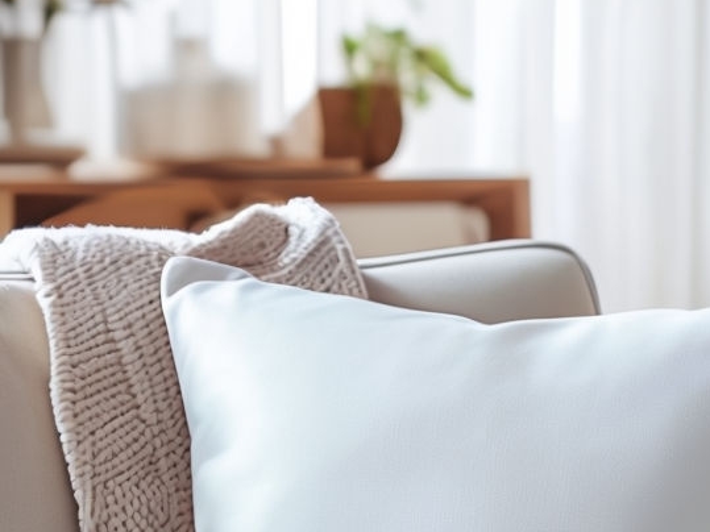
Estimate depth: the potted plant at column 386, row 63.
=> ~312 cm
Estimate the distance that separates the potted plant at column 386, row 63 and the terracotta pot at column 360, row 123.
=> ~10 cm
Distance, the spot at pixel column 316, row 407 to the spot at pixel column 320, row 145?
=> ~122 cm
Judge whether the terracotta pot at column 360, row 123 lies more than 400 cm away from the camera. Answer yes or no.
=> no
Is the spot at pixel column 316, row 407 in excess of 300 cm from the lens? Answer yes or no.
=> no
